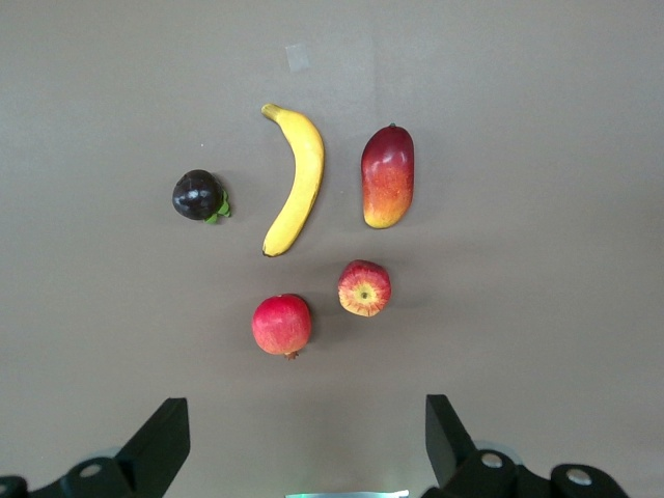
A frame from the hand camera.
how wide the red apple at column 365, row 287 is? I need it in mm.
67 mm wide.

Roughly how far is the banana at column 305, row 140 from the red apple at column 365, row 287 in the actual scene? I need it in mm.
roughly 192 mm

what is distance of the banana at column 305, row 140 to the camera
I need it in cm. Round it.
Estimated at 48 cm.

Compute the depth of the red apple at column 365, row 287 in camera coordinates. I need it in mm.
Approximately 492 mm.

